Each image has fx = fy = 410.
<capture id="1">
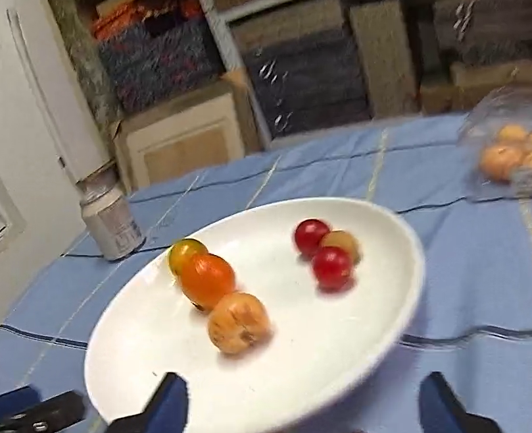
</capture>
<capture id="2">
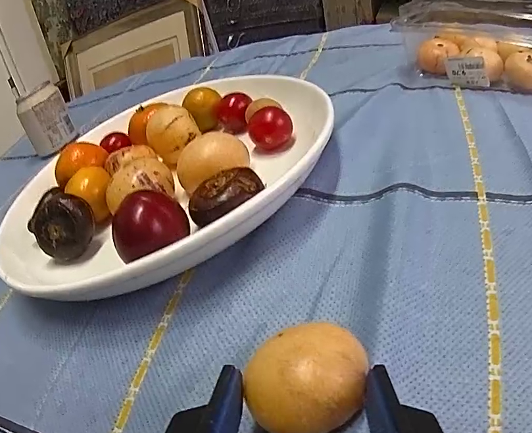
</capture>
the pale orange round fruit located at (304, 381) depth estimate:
10.4 centimetres
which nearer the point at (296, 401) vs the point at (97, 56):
the point at (296, 401)
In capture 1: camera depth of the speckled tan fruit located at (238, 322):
25.6 centimetres
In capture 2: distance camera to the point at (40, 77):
141.1 centimetres
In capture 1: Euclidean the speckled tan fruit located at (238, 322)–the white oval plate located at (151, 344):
9.8 centimetres
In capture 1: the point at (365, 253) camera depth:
30.1 centimetres
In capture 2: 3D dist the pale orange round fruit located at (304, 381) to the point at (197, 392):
6.9 centimetres
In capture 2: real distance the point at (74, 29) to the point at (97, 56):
30.4 centimetres
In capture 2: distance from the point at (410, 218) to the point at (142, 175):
15.4 centimetres
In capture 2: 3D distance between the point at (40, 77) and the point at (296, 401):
173.6 centimetres
